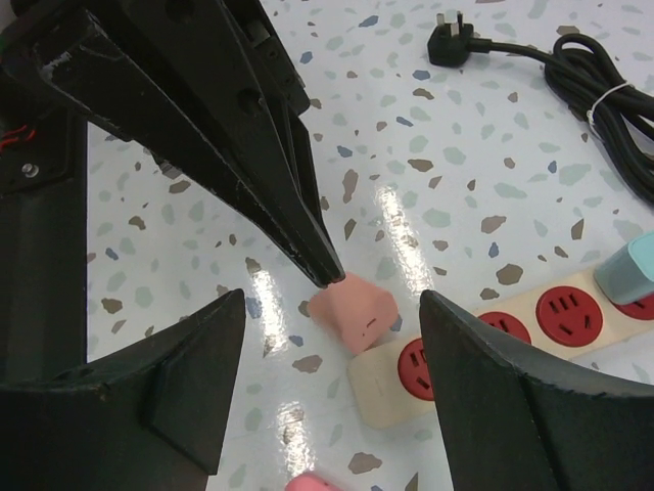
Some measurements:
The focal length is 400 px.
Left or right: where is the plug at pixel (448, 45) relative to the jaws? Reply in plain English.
The plug at pixel (448, 45) is positioned to the gripper's right.

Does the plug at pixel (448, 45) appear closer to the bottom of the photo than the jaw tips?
No.

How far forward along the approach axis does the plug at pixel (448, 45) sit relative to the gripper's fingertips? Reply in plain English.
Ignoring sideways offset, the plug at pixel (448, 45) is ahead of the fingertips along the tool axis by 27.4 cm.

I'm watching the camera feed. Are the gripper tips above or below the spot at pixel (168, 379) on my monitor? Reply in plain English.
The gripper tips appear above the spot at pixel (168, 379) in the frame.

